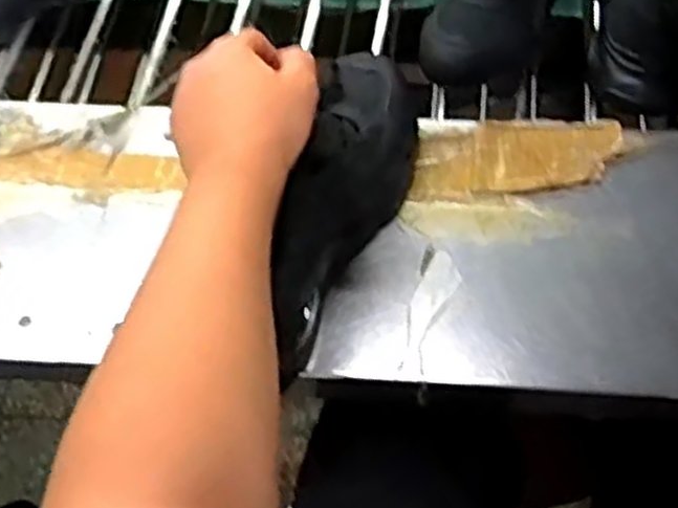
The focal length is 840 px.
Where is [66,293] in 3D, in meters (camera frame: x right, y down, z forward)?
(-0.204, 0.031, 0.681)

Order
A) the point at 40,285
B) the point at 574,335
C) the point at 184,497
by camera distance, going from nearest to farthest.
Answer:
the point at 184,497 < the point at 574,335 < the point at 40,285

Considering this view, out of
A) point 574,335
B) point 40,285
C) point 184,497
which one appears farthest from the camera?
point 40,285

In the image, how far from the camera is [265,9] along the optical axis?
131.5 cm

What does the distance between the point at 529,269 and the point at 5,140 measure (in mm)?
457

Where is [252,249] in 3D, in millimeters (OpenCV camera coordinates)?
(-43, -2, 454)

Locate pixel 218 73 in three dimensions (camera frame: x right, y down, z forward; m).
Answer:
(-0.068, -0.106, 0.508)

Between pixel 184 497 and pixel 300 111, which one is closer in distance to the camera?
pixel 184 497

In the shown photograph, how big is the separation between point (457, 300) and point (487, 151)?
0.445 ft

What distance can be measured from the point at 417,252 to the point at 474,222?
52mm

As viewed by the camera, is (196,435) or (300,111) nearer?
(196,435)

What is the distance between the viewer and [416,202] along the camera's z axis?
684 mm

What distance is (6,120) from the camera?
77.5cm

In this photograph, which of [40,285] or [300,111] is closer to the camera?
[300,111]

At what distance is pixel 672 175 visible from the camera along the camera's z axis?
661 millimetres

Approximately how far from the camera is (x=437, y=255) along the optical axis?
0.657 meters

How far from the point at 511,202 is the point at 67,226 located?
1.177 feet

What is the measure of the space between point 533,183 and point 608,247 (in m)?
0.081

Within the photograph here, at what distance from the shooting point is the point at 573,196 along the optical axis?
671 mm

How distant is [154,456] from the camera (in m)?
0.332

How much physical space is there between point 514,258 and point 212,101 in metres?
0.271

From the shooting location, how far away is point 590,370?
594 millimetres

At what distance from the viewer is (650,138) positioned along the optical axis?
2.238ft
